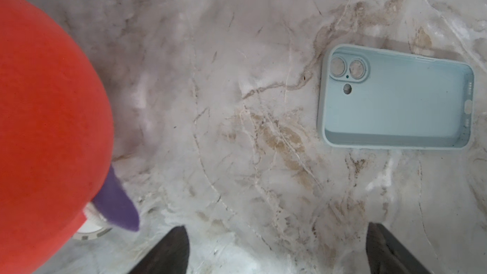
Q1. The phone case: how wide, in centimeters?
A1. 7.8 cm.

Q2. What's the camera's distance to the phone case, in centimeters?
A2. 20.3 cm.

